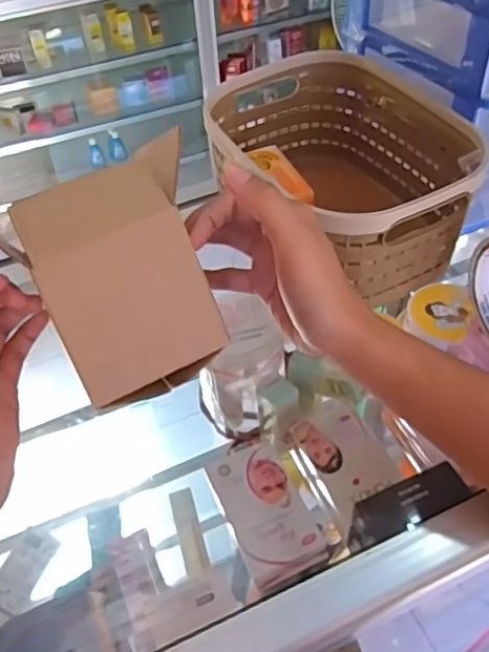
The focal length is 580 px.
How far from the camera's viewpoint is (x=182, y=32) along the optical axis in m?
1.973

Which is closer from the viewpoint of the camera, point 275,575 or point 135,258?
point 135,258

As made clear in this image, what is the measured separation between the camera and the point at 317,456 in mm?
573

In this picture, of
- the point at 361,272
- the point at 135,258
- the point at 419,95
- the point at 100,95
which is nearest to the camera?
the point at 135,258

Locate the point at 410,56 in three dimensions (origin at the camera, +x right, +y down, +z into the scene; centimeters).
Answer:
(13.4, -21.8, 46.3)

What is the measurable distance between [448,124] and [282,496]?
355 millimetres

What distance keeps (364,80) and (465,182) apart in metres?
0.160

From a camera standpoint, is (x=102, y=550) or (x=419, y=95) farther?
(x=102, y=550)

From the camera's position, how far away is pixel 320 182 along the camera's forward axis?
558 mm

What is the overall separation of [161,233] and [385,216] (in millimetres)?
150

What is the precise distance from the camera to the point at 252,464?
0.586 metres

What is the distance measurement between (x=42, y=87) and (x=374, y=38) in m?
1.403

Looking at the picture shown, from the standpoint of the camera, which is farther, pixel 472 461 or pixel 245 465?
pixel 245 465

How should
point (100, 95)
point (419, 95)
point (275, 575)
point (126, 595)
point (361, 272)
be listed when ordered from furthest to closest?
point (100, 95) → point (126, 595) → point (275, 575) → point (419, 95) → point (361, 272)

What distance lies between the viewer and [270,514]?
55.7cm

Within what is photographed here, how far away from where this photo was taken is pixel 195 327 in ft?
1.029

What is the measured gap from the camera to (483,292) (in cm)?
41.9

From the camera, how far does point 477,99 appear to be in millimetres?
410

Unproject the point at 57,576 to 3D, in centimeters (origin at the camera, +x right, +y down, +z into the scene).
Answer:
(-23.5, 31.2, 74.8)

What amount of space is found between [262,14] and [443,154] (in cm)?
153.8

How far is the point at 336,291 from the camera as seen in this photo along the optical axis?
0.984ft

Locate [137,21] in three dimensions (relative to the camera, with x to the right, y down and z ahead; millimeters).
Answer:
(-301, -861, 1581)

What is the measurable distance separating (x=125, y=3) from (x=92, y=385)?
5.865 feet
